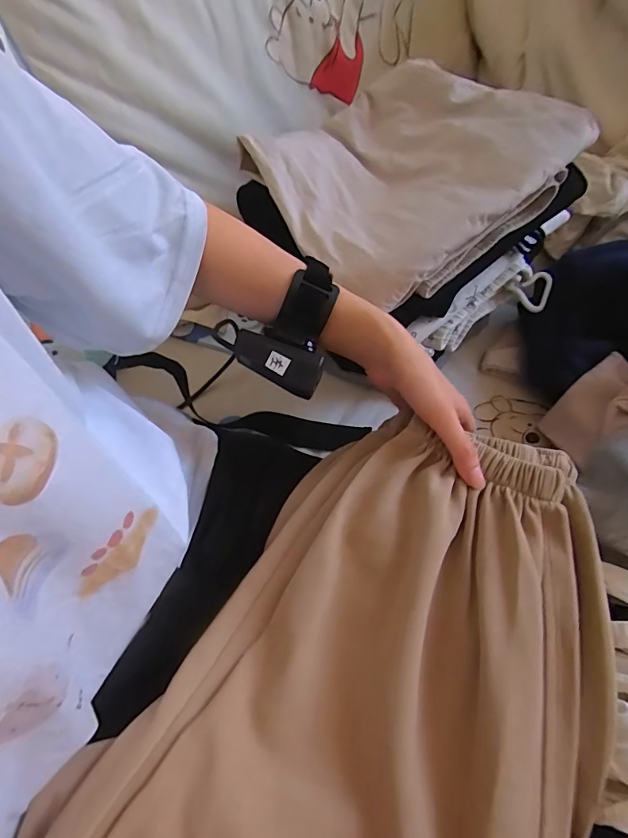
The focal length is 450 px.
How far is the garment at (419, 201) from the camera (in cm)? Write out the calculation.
Opposite edges: (297, 247), (590, 114)
True size: about 29.1 cm
Size in pixels = sqrt((590 - 297)^2 + (247 - 114)^2) = 322 px
Depth = focal length * true size / size in pixels = 450 * 29.1 / 322 = 40.7 cm
